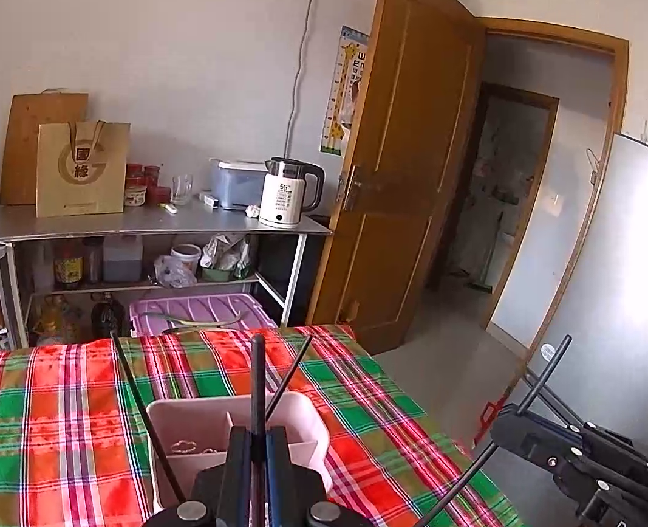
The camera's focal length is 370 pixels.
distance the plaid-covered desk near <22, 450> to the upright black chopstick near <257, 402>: 0.39 m
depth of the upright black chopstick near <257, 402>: 0.12 m
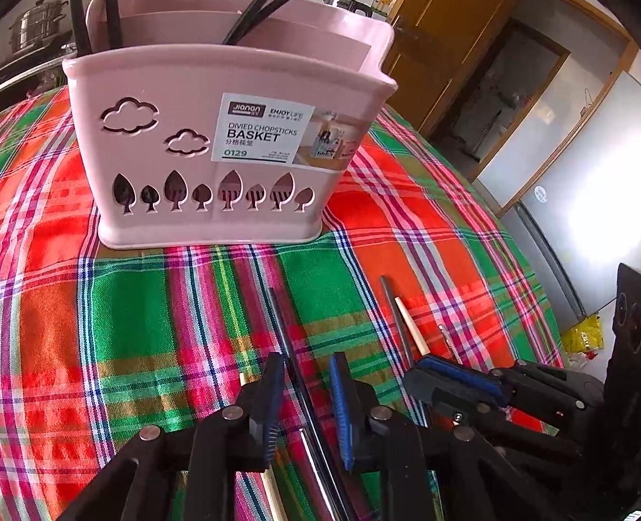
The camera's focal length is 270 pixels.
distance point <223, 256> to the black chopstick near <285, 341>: 0.06 m
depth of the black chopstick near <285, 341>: 0.13 m
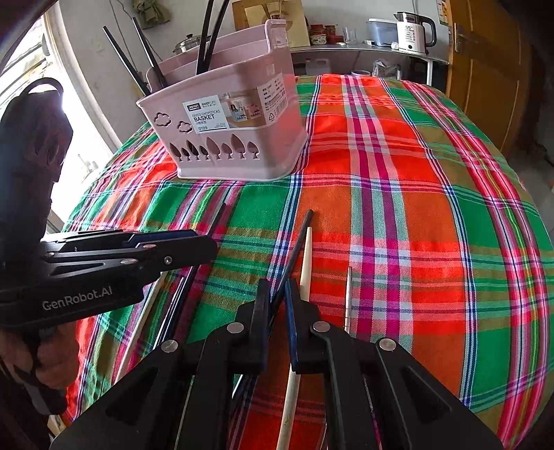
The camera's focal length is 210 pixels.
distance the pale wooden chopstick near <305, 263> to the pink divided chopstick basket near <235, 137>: 0.12 m
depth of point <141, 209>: 0.21 m
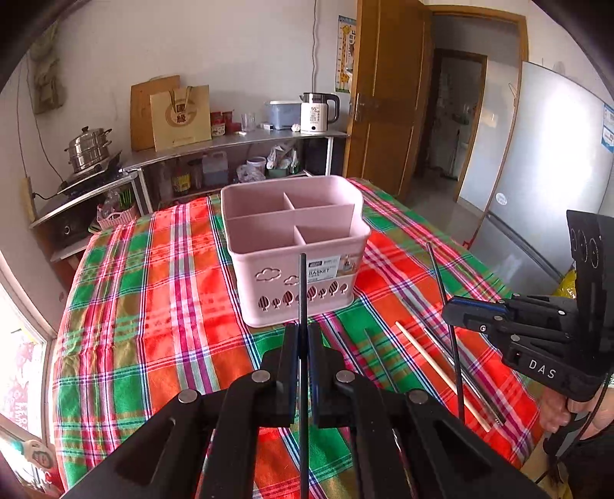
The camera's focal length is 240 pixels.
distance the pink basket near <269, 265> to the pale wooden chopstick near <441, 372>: 0.23 m
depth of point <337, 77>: 1.29 m
